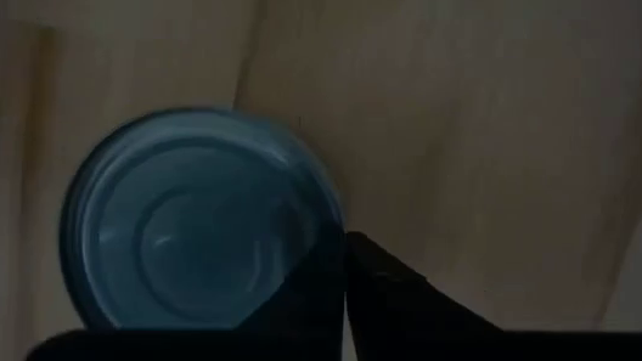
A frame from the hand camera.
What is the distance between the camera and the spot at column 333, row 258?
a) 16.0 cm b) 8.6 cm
b
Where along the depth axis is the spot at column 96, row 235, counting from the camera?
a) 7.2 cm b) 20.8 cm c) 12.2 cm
c
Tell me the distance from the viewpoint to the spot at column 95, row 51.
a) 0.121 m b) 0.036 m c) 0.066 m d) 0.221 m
a
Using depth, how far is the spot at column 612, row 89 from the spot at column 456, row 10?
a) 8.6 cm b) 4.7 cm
b
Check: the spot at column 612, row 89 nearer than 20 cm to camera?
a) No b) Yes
b
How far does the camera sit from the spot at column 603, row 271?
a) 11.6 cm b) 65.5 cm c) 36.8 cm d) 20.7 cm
a
